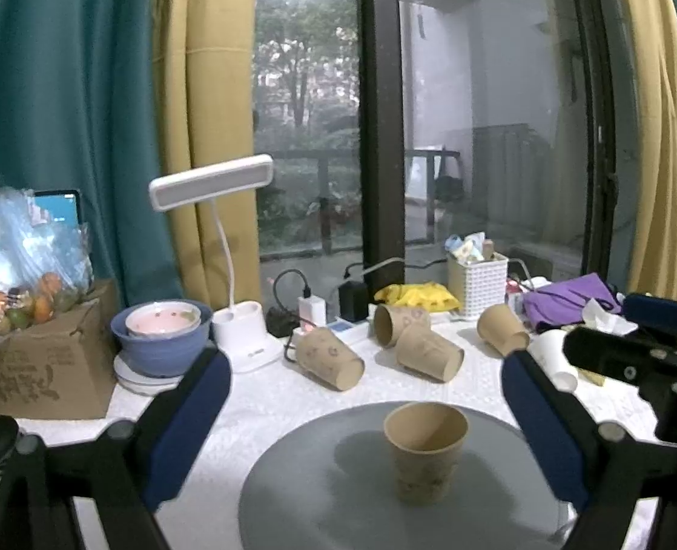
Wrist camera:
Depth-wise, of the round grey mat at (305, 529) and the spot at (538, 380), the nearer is the spot at (538, 380).
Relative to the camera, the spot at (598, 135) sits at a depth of 39.1 inches.
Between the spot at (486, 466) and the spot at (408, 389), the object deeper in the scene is the spot at (408, 389).
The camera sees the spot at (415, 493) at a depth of 11.3 inches.
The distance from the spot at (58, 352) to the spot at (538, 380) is 19.6 inches.
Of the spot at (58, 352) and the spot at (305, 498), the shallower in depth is the spot at (305, 498).
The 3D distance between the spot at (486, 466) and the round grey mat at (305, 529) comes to 7.8 inches.
